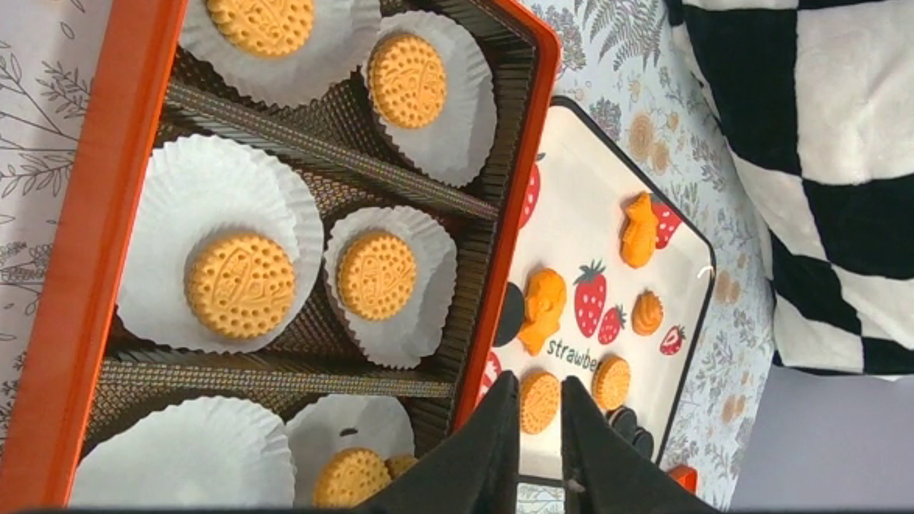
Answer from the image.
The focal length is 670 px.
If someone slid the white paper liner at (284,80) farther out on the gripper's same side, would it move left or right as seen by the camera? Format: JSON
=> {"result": "left"}
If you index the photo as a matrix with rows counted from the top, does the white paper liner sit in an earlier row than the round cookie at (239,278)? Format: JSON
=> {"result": "yes"}
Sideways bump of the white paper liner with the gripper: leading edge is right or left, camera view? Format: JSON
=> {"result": "left"}
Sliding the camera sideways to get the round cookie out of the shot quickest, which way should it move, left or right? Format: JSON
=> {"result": "right"}
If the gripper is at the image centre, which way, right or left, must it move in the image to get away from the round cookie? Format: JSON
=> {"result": "right"}
